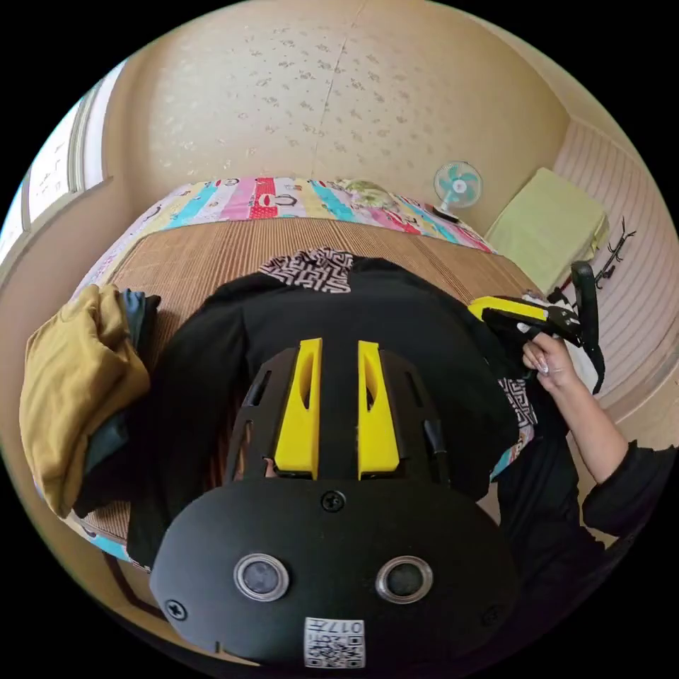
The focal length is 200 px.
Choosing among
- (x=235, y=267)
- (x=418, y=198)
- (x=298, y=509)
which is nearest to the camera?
(x=298, y=509)

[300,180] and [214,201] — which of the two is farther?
[300,180]

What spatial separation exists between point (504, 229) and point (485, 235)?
0.261 m

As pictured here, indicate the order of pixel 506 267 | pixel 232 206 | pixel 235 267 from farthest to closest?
pixel 506 267
pixel 232 206
pixel 235 267

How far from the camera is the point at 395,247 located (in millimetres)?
670

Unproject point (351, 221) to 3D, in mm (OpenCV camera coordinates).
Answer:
(36, -513, 728)

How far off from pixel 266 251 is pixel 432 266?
564 mm

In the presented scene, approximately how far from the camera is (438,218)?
3.932ft

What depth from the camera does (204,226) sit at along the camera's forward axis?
522 mm

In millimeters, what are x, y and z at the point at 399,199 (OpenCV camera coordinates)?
(439, -1127, 1246)

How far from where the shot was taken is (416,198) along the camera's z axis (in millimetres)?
1354

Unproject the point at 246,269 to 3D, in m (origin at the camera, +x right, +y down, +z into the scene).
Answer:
(-0.228, -0.183, 0.424)

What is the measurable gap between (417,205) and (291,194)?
1.017 metres

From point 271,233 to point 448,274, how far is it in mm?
631

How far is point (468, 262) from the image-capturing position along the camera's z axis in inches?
31.08

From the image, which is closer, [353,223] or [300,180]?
[353,223]

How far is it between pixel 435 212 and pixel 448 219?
0.120 meters

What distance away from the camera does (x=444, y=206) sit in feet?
4.194

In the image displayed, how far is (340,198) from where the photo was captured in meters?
0.932

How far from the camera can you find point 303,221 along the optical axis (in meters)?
0.639

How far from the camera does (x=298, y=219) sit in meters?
0.643

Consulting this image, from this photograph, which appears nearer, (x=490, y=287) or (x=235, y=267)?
(x=235, y=267)

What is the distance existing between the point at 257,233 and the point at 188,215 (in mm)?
407
